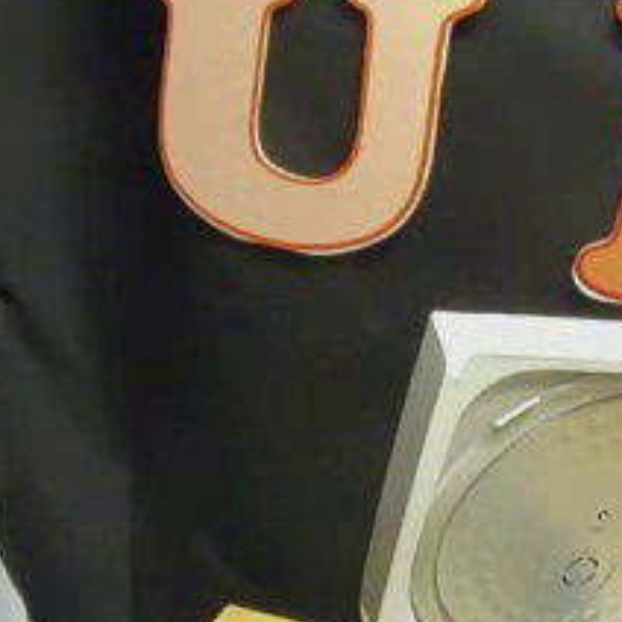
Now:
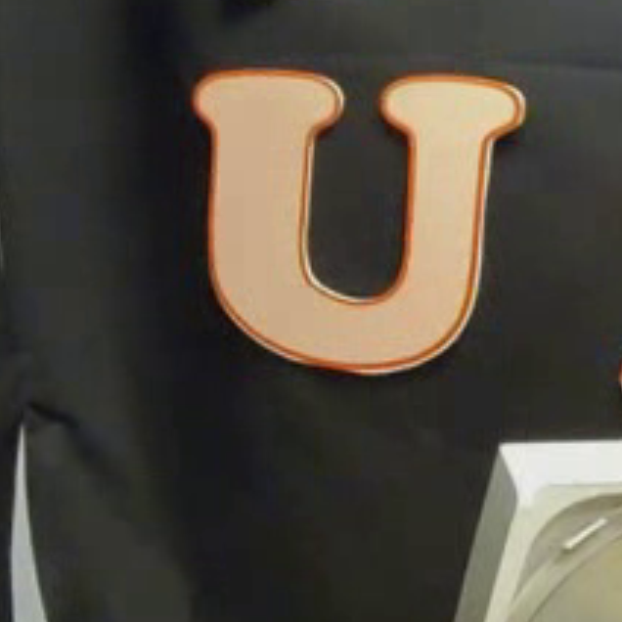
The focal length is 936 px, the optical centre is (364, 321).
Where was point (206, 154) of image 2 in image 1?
[161, 28]
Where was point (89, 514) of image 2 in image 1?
[29, 397]
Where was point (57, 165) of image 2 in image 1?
[10, 44]
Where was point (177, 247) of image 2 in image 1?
[128, 122]
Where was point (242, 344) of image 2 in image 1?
[188, 221]
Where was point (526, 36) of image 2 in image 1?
out of view
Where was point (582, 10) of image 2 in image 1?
out of view
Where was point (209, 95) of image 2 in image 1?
out of view
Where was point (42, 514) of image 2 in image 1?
out of view
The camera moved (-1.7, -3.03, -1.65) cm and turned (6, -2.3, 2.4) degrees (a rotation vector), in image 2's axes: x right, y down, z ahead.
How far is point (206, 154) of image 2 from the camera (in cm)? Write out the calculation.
Same point in image 1: (161, 28)
Lens distortion: too large to triangulate
Estimated depth ≈ 94.6 cm
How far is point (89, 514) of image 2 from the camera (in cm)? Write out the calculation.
Same point in image 1: (29, 397)
Lens distortion: too large to triangulate
Estimated depth ≈ 102.9 cm
